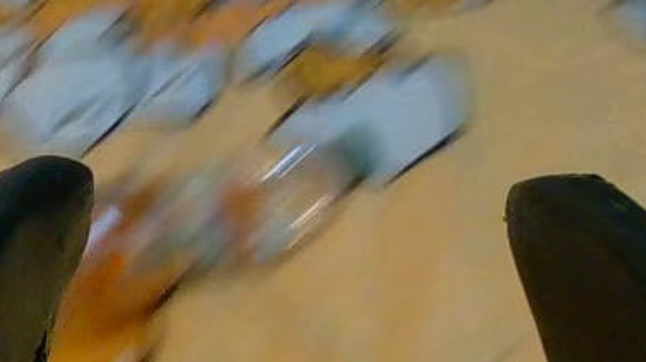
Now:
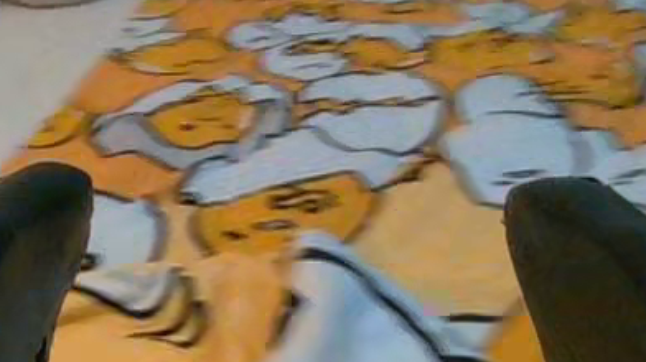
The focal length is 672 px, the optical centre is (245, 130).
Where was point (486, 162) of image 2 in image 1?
[43, 115]
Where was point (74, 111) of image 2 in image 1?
out of view
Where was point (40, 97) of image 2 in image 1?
out of view
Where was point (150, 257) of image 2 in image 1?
out of view
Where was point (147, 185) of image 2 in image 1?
out of view
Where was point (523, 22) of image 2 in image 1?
out of view
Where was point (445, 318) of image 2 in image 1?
out of view
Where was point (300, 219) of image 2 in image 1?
out of view
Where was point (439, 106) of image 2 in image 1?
[20, 65]
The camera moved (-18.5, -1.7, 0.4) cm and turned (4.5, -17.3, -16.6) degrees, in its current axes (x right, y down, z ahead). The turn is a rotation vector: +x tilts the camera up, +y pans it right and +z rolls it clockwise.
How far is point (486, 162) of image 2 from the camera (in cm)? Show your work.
In image 1: (43, 115)
Lens distortion: small
With the camera's turn undone = (43, 115) rotated by (-4.5, 17.3, 16.6) degrees = (254, 141)
Parallax in x = 254 - 486 = -232 px
Pixels from centre = 254 - 245 = 9 px
Depth = (focal length × move right - pixels from centre × move ahead) / parallax = (672 × (-18.5) - 9 × 0.4) / (-232) = (-12432 - 3.6) / (-232) = -12435.6 / (-232) = 53.6 cm
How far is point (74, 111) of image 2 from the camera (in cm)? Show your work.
In image 1: out of view, so can't triangulate
Depth ≈ 68.9 cm
